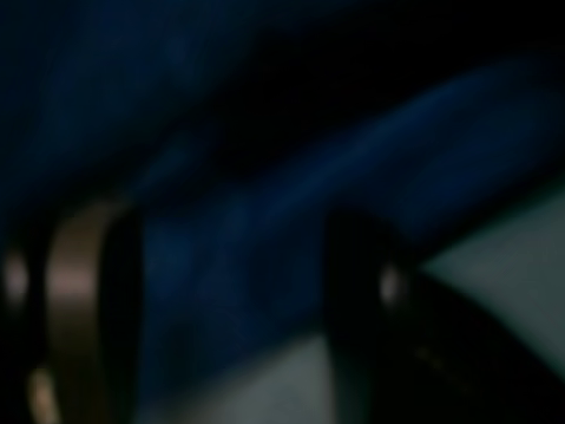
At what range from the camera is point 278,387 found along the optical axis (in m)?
0.149

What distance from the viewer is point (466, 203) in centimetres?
11.2

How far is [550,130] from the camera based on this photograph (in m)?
0.106

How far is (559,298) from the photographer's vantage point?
0.112m
